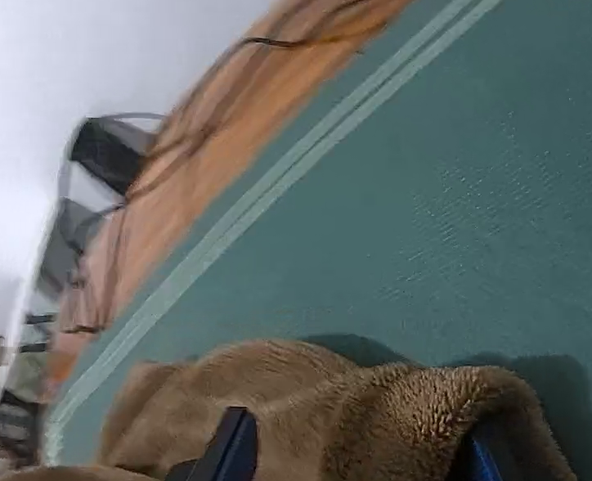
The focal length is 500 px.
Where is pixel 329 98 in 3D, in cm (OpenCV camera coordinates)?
(1.5, -6.7, 23.1)

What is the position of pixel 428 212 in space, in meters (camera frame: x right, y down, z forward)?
(0.041, -0.009, 0.152)

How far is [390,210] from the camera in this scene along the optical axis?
167 millimetres

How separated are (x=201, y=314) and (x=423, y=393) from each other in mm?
177

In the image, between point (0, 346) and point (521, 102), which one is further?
point (0, 346)

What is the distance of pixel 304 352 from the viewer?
160 mm

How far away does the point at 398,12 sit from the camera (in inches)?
8.49

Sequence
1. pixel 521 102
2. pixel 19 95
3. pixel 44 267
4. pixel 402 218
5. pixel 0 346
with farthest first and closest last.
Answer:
pixel 0 346 > pixel 44 267 > pixel 19 95 > pixel 402 218 > pixel 521 102

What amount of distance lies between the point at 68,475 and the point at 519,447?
145 millimetres

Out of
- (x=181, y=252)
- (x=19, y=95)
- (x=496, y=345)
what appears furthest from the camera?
(x=19, y=95)

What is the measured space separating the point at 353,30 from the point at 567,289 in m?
0.189

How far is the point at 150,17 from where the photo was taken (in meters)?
1.628

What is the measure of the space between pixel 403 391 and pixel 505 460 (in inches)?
1.18

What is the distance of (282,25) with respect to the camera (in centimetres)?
33.5

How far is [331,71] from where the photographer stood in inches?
9.67

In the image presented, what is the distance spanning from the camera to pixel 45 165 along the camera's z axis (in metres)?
2.053

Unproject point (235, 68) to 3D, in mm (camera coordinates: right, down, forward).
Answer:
(-51, -138, 386)

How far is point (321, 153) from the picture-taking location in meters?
0.219

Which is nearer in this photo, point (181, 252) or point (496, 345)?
point (496, 345)

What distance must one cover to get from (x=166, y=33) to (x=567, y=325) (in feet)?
6.028

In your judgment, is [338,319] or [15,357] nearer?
[338,319]

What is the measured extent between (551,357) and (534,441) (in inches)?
1.00

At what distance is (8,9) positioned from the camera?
4.911 ft
